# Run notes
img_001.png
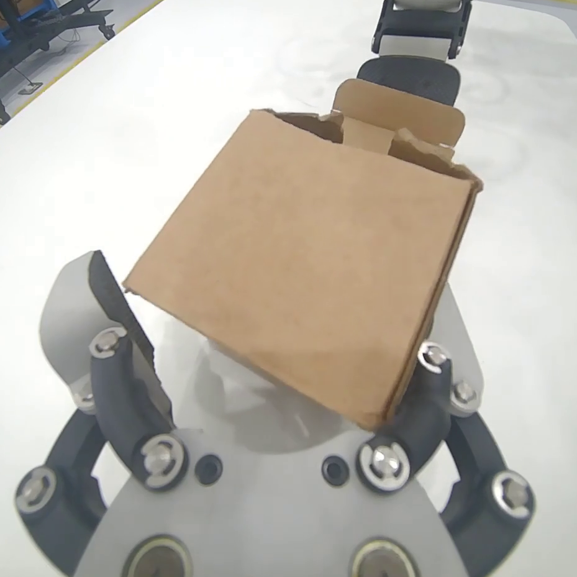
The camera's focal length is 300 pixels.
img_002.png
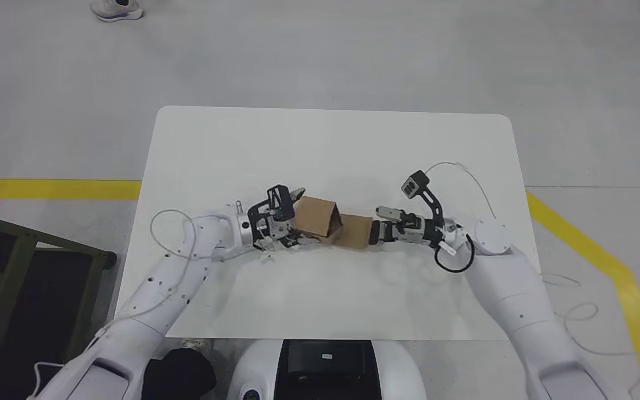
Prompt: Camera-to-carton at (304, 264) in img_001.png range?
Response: 9.0 cm

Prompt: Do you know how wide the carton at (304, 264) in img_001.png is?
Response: 8.7 cm

